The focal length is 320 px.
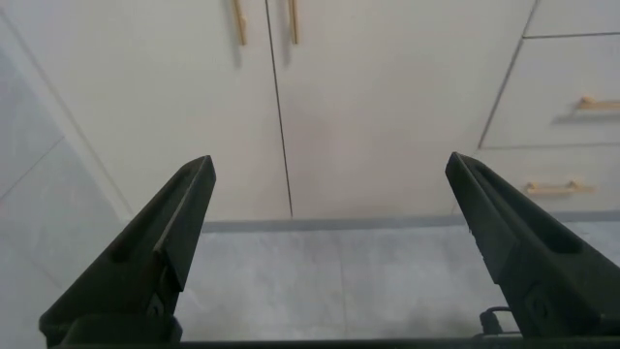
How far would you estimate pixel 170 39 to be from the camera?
0.48m

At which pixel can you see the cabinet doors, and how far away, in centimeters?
[281, 97], 55.7 centimeters

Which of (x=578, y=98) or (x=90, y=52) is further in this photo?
(x=578, y=98)

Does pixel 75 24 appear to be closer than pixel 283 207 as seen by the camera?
Yes

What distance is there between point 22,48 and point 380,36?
0.56 m

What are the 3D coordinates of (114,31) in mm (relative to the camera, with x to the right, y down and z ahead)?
(-292, -218, 473)

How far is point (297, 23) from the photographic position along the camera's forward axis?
1.547 feet

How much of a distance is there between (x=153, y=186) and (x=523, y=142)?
2.591 ft

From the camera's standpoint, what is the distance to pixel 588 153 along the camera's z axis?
0.67 m

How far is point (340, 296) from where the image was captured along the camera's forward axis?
2.423 ft

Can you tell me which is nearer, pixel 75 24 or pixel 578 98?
pixel 75 24

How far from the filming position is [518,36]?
0.49 metres

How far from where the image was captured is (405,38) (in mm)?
493

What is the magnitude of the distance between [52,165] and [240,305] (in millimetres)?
474

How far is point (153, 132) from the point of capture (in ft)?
1.96

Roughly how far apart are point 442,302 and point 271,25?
673 mm

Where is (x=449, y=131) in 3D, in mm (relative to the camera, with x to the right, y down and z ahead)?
(276, -88, 619)

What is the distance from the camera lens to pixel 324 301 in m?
0.73
